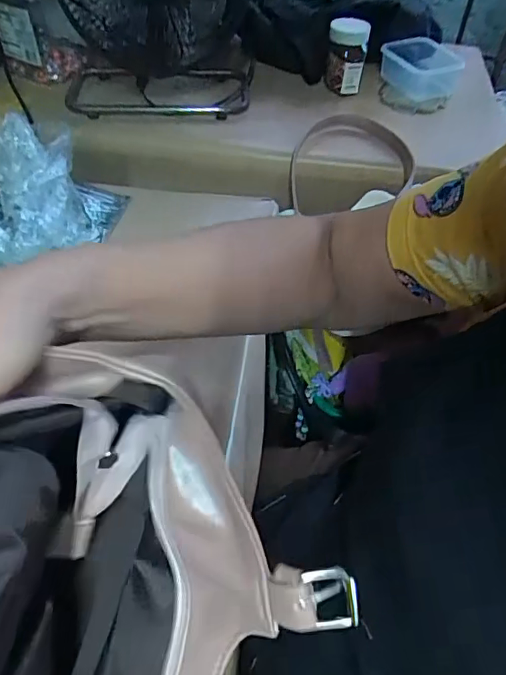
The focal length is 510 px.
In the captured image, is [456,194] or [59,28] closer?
[456,194]

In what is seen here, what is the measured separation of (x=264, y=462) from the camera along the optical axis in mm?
520

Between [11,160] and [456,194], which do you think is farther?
[11,160]

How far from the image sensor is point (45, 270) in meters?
0.23

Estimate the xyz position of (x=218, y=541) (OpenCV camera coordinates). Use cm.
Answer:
(-1.7, 10.1, 25.3)

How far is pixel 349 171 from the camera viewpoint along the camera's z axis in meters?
0.77

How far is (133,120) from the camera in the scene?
0.81m

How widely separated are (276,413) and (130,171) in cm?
45.6

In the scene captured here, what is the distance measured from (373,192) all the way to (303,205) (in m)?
0.10

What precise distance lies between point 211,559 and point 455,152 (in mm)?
1099

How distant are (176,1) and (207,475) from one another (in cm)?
71.5

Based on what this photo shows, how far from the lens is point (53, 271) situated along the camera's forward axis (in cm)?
23.6

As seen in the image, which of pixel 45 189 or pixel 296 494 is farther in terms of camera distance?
pixel 45 189

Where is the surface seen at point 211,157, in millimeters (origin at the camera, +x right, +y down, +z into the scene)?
(-65, -284, 805)

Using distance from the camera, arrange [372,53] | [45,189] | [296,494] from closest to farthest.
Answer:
1. [296,494]
2. [45,189]
3. [372,53]

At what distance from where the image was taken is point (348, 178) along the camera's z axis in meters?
0.77

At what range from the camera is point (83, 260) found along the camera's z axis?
24.8 centimetres

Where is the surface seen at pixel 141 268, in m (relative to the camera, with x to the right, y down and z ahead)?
(-0.060, -0.037, 0.274)

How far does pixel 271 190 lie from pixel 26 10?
1.596ft

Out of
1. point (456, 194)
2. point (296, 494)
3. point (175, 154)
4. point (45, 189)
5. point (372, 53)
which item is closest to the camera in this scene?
point (456, 194)

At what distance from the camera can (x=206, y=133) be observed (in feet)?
2.64

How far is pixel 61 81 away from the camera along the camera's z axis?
2.939 feet
